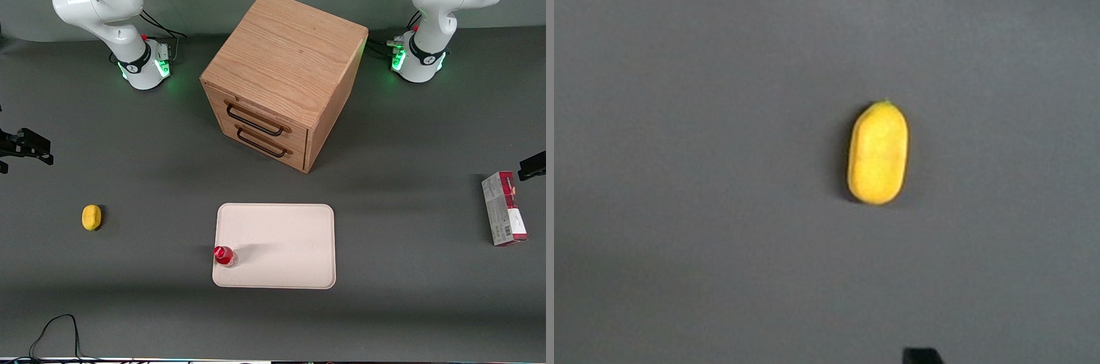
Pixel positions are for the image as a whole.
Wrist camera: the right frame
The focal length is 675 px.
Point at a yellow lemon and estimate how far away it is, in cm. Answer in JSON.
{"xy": [877, 154], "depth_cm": 55.6}
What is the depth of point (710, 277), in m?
0.619
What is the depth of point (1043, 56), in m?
0.598
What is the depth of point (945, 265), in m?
0.623
